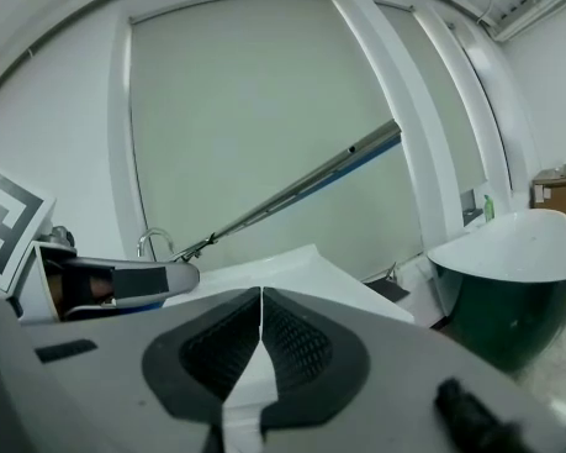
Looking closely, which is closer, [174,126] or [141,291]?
[141,291]

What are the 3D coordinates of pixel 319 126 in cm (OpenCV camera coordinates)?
(21.5, -54.0, 92.6)

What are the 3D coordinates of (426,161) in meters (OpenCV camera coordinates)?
(0.869, -0.355, 0.943)

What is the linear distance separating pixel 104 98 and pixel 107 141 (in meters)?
0.259

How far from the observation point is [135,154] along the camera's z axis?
76.0cm

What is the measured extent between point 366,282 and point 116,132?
62.64 inches

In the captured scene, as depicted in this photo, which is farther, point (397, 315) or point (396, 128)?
point (397, 315)

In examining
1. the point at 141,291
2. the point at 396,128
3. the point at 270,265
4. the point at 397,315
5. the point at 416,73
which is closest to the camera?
the point at 396,128

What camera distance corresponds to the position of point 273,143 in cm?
89.0

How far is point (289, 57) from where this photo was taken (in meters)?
0.843

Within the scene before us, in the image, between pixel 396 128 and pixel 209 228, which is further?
pixel 209 228

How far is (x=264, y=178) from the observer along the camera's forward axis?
90.4 centimetres

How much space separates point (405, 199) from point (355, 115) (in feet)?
1.984

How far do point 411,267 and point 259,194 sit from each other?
41.63 inches

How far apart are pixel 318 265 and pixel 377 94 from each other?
3.738 ft

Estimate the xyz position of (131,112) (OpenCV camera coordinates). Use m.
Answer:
(-0.852, -0.619, 0.718)

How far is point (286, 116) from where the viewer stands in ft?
2.905

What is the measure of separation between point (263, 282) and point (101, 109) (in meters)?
1.107

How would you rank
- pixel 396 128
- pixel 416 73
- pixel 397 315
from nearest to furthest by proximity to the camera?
1. pixel 396 128
2. pixel 397 315
3. pixel 416 73

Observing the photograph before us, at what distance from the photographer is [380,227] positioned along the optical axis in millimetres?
1070

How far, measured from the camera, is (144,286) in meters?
0.111

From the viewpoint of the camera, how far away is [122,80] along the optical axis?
2.090ft

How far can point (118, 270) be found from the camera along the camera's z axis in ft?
0.320
